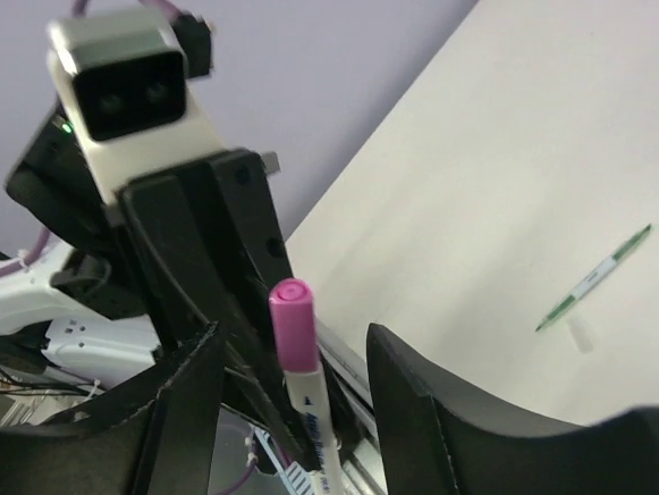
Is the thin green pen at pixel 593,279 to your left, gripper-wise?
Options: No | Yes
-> No
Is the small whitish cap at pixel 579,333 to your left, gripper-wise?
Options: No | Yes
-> No
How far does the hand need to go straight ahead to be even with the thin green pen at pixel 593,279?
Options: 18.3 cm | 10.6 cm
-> 18.3 cm
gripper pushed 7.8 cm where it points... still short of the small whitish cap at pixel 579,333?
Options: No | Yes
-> Yes
